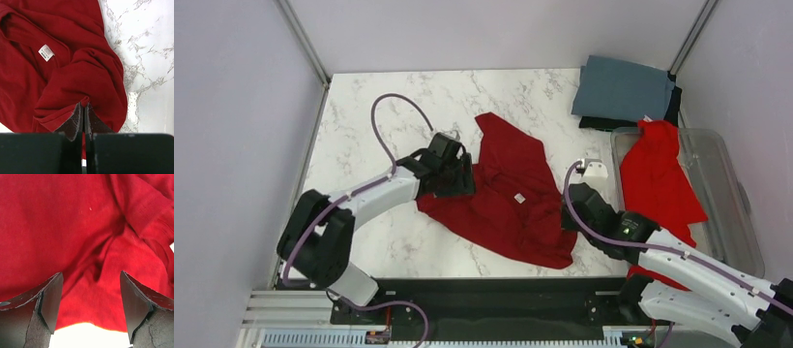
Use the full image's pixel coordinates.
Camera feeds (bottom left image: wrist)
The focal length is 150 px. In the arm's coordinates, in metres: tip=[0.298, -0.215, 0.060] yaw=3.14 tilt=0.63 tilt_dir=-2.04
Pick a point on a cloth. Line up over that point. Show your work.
Cloth: at (90, 296)
Going straight down, the gripper lands at: (80, 262)
Offset right in the image ≈ 0.012 m
Offset up in the image ≈ -0.052 m
Image right, in the arm's axes = (cos(yaw), sin(yaw)) = (cos(3.14), sin(3.14)) = (-1.000, 0.002)
Image up, in the arm's axes = (-sin(yaw), cos(yaw)) = (-0.002, -1.000)
Move = offset right × image right + offset up × image up = 0.012 × (-1.000, 0.002) + (-0.052) × (-0.002, -1.000) = (-0.012, 0.052) m
New position = tip + move = (0.298, -0.215) + (-0.012, 0.052) = (0.286, -0.163) m
Length of the move = √((-0.012)² + 0.052²) = 0.053 m
Lined up already (within 0.02 m)? 0.053 ≥ 0.02, so no
